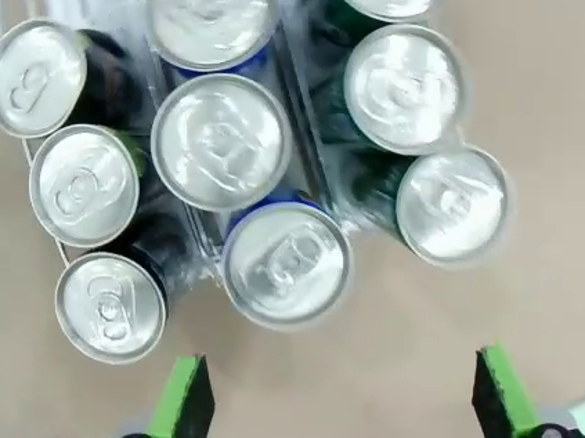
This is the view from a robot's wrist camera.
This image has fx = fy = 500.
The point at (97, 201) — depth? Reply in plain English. The point at (97, 201) sits 20.0 centimetres from the camera.
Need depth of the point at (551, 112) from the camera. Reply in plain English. Relative to the camera, the point at (551, 112) sits at a depth of 33.9 centimetres.
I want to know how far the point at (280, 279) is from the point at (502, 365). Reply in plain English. The vector from the point at (280, 279) to the point at (502, 365) has a length of 9.6 centimetres.
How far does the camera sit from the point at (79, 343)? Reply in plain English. Looking through the camera, the point at (79, 343) is about 21.1 centimetres away.
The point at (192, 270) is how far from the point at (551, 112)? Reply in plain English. The real-world distance between the point at (551, 112) and the point at (192, 270) is approximately 28.7 centimetres.
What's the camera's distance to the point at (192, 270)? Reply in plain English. In this image, the depth of the point at (192, 270) is roughly 32.4 centimetres.
